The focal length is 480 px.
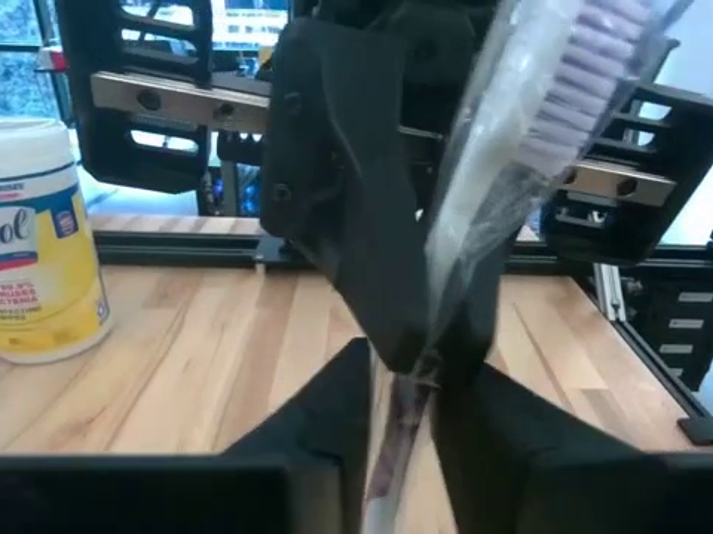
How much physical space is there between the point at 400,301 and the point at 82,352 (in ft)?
1.596

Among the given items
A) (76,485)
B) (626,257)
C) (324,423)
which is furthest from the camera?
(626,257)

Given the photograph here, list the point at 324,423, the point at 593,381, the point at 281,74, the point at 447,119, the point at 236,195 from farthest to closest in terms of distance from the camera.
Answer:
the point at 236,195
the point at 593,381
the point at 447,119
the point at 281,74
the point at 324,423

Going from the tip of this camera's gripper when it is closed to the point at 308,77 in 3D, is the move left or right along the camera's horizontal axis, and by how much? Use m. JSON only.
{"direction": "left", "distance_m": 0.022}

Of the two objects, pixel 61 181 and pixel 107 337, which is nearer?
pixel 61 181

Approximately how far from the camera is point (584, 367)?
0.467 m

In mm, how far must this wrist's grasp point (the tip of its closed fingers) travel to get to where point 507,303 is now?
496

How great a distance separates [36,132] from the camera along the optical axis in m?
0.395

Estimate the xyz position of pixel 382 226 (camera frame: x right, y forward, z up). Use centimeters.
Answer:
(0.5, 8.7, 0.7)

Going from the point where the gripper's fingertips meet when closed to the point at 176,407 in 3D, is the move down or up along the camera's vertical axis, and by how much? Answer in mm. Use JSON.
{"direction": "down", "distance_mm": 99}

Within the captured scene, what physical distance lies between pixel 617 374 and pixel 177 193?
1.478 ft

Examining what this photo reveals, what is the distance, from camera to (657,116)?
14.5cm

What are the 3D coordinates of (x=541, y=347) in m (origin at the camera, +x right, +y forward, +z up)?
(0.191, 0.494, -0.084)

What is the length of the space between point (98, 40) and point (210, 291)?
0.484m

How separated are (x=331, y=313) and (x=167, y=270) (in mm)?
244

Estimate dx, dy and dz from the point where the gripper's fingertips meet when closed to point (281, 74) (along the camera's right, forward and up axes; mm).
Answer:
(-28, 3, 65)

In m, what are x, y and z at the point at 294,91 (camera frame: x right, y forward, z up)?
(-0.015, 0.113, 0.041)

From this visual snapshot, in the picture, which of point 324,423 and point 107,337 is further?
point 107,337

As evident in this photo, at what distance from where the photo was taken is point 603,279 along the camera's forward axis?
56.1 cm

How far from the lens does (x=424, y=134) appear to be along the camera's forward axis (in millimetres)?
136

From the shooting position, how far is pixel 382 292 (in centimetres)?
8.3

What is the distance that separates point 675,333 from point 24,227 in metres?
0.774

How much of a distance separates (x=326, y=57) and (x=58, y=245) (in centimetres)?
41.0

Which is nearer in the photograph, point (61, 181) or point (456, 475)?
point (456, 475)

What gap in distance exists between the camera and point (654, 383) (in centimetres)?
44.5

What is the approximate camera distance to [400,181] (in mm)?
94

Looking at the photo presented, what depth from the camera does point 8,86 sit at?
4.337 metres
